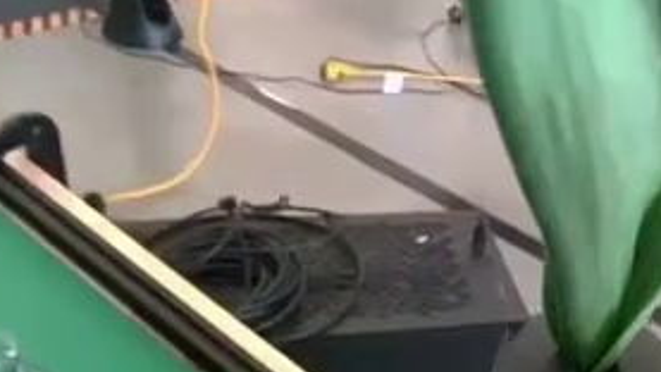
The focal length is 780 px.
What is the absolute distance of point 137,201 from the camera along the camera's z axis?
2.034 meters

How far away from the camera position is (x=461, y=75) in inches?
108.79

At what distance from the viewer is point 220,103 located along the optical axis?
2.470m

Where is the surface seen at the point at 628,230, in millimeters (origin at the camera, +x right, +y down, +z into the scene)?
(35, 5, 85)

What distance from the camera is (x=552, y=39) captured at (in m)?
0.078

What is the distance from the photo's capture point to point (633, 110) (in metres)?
0.082

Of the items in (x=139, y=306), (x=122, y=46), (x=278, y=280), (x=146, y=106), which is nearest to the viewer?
(x=139, y=306)

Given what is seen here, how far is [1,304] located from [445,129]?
6.485 ft

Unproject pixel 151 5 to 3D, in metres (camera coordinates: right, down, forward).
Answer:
(-0.555, -0.581, 2.722)

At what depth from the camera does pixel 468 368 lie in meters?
0.991

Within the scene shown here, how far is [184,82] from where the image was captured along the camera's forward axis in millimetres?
2548

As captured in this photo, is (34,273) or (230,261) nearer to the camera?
(34,273)

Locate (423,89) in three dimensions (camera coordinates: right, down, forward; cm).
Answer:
(32.5, -33.0, 265.6)

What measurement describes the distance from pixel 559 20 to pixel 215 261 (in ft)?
3.004

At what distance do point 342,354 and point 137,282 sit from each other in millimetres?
406

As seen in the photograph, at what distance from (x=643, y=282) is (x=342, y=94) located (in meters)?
2.510

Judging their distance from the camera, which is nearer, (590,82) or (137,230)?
(590,82)

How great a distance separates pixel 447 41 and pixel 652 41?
2979 mm

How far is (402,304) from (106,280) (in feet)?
1.544

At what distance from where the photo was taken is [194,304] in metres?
0.558

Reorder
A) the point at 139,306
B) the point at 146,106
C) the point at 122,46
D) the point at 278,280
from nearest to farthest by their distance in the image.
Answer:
the point at 139,306 → the point at 278,280 → the point at 146,106 → the point at 122,46

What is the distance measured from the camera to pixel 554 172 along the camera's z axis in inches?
3.24

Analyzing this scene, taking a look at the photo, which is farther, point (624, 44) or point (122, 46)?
point (122, 46)
